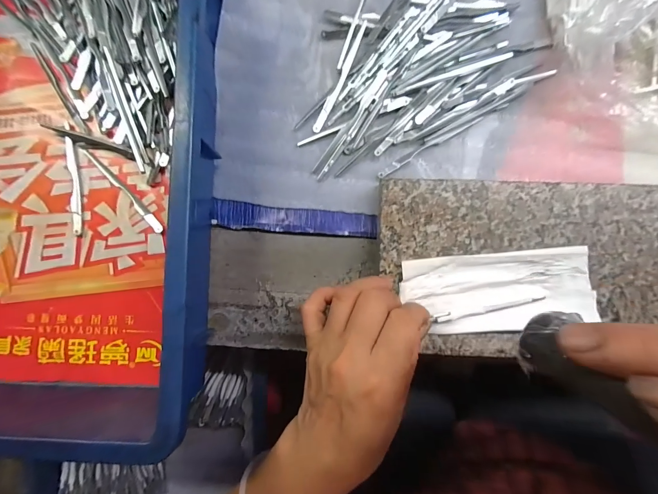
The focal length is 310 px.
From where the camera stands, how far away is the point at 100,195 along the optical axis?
27.7cm

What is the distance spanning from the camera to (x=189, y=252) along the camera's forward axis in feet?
0.668

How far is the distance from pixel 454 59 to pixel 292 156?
16.5cm

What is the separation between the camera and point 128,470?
0.420 metres

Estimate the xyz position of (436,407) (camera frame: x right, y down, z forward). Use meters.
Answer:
(0.145, 0.217, 0.416)

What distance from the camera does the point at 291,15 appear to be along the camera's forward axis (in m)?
0.282

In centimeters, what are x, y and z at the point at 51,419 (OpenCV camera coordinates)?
(-22.1, 13.8, 24.6)

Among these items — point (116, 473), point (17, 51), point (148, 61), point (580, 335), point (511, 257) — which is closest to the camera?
point (580, 335)

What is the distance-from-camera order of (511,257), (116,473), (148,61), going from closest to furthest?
(511,257)
(148,61)
(116,473)

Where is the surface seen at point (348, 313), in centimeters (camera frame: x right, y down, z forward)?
(1.2, 4.2, 19.6)

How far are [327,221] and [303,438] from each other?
16.2cm

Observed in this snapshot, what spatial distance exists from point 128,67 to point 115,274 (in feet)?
0.581

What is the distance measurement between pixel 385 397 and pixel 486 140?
22.8 centimetres

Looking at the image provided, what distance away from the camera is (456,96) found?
261 mm

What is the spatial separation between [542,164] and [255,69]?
264mm

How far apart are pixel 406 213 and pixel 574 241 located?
126 millimetres

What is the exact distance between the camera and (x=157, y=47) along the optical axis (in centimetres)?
26.0

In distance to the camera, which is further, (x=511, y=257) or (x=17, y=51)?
(x=17, y=51)

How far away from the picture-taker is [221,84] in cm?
27.3

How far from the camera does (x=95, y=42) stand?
265mm

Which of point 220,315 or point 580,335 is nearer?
point 580,335

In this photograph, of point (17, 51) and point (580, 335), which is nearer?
point (580, 335)

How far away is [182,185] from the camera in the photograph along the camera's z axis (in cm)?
20.0
